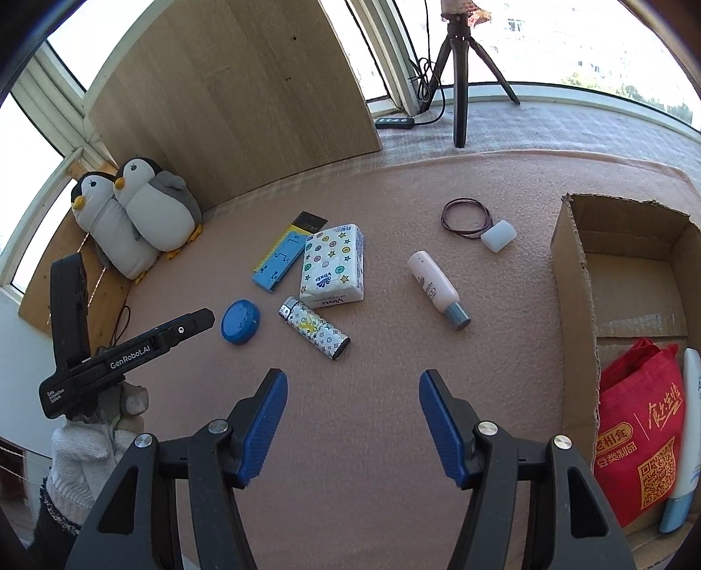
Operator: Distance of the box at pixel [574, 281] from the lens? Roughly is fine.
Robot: 130 millimeters
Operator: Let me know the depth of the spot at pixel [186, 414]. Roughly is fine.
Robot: 259 millimeters
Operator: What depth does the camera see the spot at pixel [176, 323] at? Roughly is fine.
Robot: 186 millimeters
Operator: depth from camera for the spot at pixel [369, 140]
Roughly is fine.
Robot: 333 millimeters
